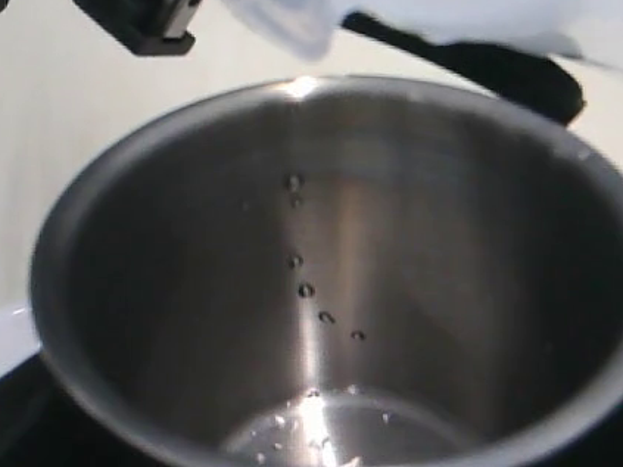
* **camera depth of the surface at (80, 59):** 41.1 centimeters
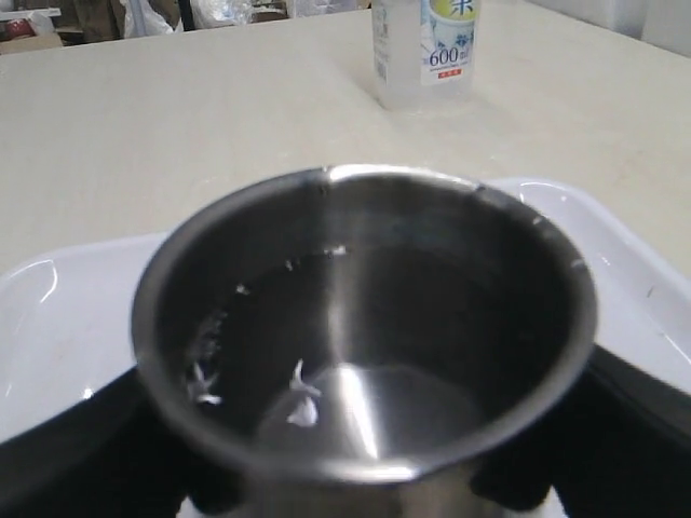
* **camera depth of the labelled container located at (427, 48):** 34.7 centimeters
